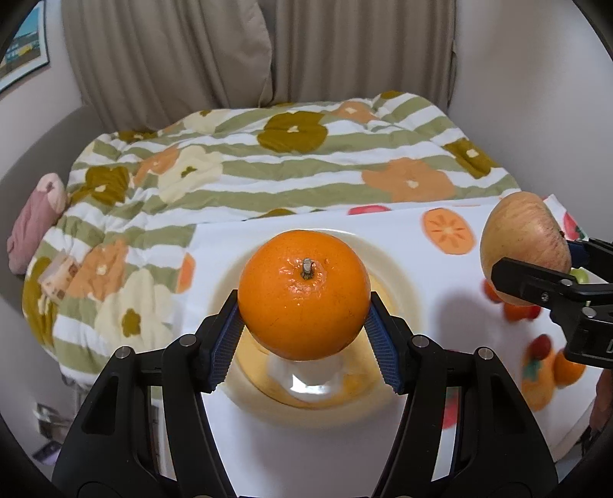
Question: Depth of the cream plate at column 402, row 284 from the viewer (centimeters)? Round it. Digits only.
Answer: 21

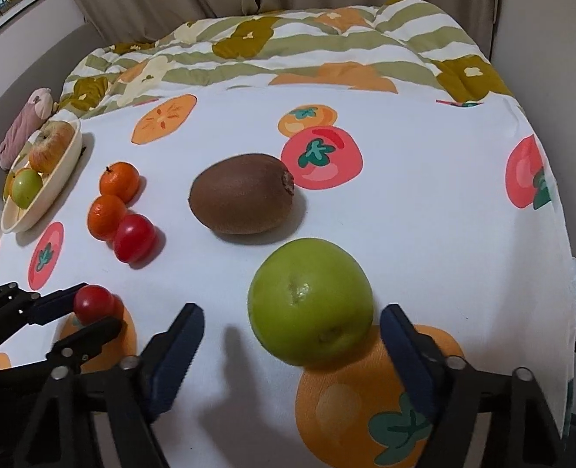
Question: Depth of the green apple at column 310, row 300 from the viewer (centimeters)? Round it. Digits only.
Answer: 9

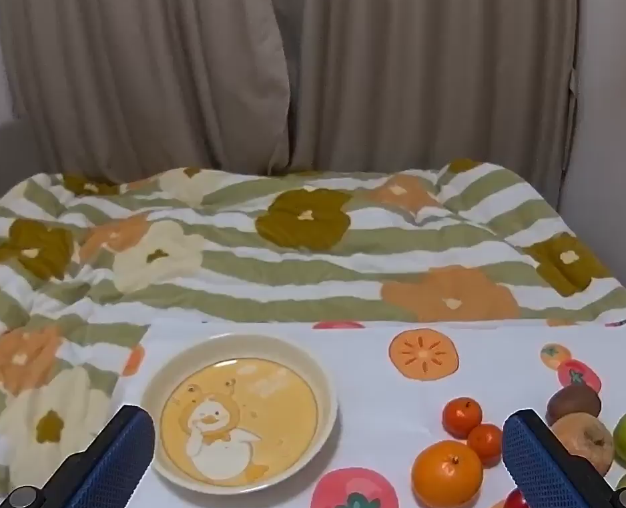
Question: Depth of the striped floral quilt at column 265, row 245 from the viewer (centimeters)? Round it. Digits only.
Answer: 103

